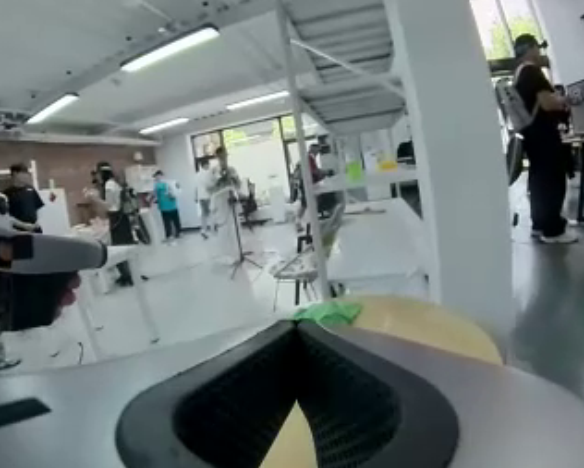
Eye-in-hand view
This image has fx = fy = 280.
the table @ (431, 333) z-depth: 0.61 m
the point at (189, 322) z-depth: 2.46 m
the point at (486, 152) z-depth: 0.75 m
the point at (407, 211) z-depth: 2.28 m
